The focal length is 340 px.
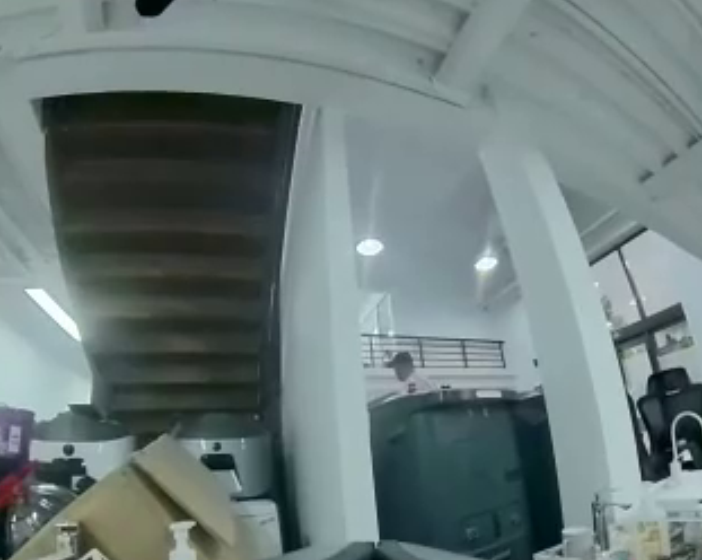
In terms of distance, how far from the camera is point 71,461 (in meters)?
1.141

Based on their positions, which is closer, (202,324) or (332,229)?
(332,229)

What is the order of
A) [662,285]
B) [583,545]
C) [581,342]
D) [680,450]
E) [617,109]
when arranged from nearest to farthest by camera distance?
[583,545], [581,342], [680,450], [617,109], [662,285]

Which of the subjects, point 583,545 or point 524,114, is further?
point 524,114

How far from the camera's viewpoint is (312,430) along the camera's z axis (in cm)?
128.6

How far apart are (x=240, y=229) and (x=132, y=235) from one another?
65.1 cm

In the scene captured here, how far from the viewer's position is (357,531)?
2.506 feet

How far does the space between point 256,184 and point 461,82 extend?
1192 millimetres

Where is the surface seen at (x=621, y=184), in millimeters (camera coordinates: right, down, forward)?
(2064, -871, 2281)

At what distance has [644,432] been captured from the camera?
6.000 feet

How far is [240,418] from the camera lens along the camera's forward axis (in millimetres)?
1660

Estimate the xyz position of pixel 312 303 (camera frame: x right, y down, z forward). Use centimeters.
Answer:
(-15.8, 9.4, 141.2)

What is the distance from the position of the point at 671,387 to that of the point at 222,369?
3.318 meters

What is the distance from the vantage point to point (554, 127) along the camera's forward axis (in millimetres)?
2018

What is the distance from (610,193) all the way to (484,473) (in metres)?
2.407

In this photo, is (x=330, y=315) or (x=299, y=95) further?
(x=299, y=95)

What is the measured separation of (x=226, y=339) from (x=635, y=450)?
2.466 metres

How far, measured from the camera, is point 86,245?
1.902 metres

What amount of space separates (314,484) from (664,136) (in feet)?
10.296

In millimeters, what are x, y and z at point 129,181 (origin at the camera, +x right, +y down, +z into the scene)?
(-1211, -590, 1792)

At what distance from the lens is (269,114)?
1.865 metres

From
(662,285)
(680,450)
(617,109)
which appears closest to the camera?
(680,450)

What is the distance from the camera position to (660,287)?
196.41 inches
